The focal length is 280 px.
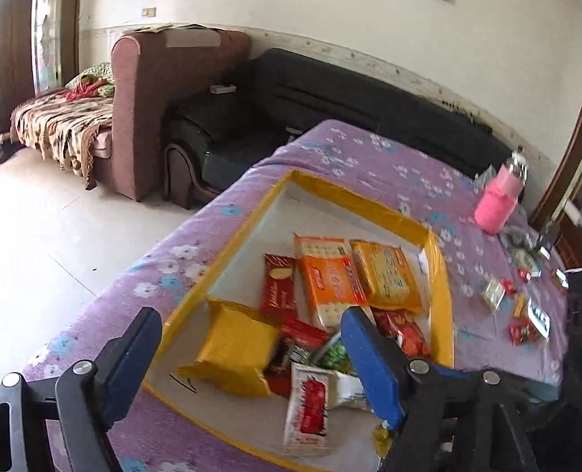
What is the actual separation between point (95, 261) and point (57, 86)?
2.307 m

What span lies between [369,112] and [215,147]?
87.6cm

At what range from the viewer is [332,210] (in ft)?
1.250

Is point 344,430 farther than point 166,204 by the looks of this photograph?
No

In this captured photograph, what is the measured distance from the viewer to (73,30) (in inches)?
62.93

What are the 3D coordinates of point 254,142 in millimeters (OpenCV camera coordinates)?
(-178, -479, 1367)

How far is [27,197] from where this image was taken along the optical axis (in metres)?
1.152

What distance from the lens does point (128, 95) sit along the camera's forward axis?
0.961m

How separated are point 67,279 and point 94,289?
159 millimetres

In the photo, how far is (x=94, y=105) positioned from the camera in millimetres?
1403

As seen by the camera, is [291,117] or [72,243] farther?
[291,117]

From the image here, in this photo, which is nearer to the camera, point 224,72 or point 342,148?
point 342,148

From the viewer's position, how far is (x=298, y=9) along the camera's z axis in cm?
136.9

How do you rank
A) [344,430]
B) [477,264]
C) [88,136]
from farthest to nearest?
[88,136]
[477,264]
[344,430]

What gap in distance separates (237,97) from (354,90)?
26.77 inches

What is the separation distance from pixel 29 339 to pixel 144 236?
0.757 meters

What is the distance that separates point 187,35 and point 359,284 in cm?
137.3

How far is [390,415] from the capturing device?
6.3 centimetres

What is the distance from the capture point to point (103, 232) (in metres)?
1.166

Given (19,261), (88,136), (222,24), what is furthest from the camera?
(222,24)

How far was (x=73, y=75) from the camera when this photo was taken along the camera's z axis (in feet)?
6.368

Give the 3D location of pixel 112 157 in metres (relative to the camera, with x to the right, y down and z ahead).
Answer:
(-0.930, -0.424, 1.207)

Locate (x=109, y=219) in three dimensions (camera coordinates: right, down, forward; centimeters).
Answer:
(-94.1, -8.8, 123.5)
